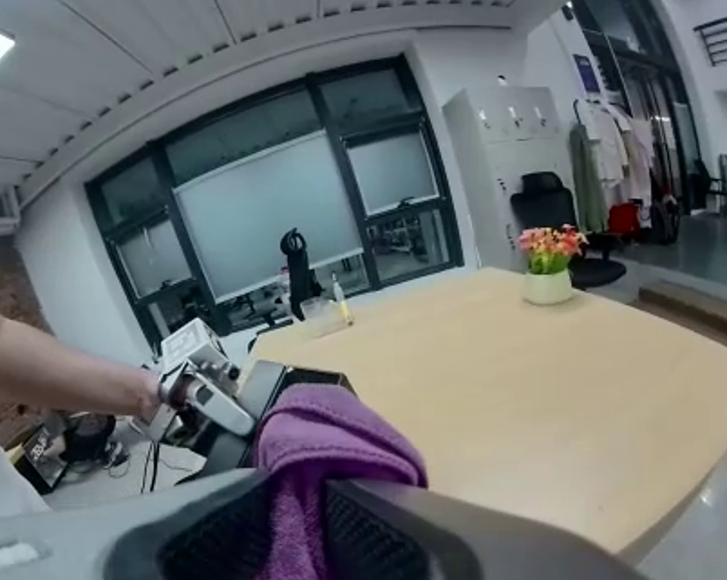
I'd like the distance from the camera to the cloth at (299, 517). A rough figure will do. 8cm.
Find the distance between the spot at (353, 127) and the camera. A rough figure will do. 248cm.
